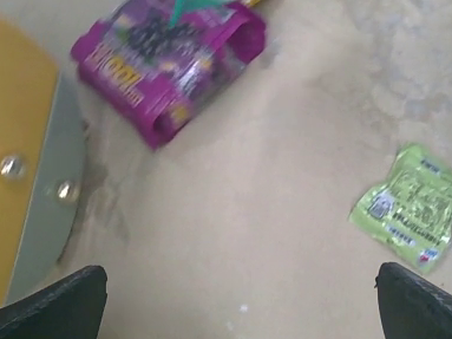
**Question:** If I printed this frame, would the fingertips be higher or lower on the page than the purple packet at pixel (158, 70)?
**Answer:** Lower.

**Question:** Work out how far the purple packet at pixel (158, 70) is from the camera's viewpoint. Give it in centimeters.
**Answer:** About 44.6 centimeters.

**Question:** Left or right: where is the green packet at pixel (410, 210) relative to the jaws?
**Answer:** Right.

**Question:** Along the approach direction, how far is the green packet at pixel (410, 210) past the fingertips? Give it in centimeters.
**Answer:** About 20.1 centimeters.

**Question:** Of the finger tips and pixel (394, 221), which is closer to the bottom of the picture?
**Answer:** The finger tips.

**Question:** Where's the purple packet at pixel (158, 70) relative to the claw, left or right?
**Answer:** Left.

